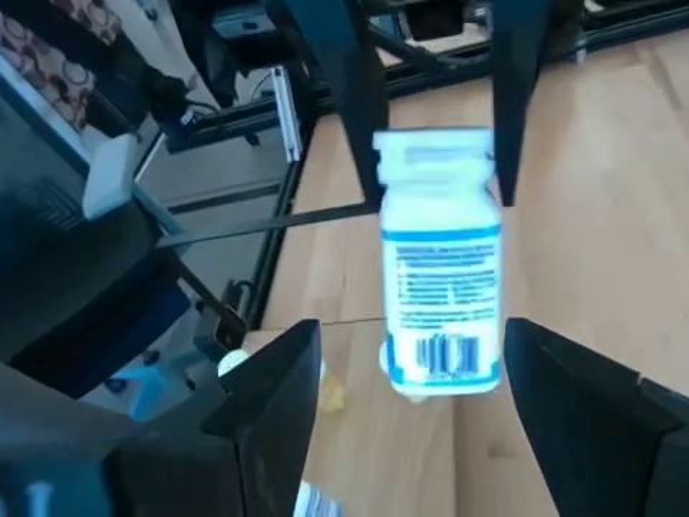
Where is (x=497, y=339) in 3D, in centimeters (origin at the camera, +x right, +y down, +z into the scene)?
(4.6, 2.4, 13.7)

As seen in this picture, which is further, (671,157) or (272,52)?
(671,157)

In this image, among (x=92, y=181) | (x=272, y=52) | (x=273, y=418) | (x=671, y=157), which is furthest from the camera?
(x=92, y=181)

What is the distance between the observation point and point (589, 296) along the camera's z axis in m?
0.396

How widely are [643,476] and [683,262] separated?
0.411m

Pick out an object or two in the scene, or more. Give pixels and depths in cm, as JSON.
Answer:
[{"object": "held bottle", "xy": [441, 266], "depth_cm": 13.4}]

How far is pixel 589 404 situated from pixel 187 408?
6.2 centimetres

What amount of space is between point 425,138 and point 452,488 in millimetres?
254

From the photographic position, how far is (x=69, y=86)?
93.74 inches

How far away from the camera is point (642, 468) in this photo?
2.39 inches

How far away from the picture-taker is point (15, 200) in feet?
3.751

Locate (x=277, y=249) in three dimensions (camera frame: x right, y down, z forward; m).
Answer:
(-0.083, -0.012, 0.595)

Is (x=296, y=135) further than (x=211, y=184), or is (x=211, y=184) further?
(x=211, y=184)

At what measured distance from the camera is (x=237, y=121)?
2.679 feet

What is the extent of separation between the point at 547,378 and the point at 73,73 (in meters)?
2.873

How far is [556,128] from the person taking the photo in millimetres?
545

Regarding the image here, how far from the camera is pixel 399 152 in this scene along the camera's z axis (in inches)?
5.34

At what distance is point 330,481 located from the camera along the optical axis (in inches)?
13.21
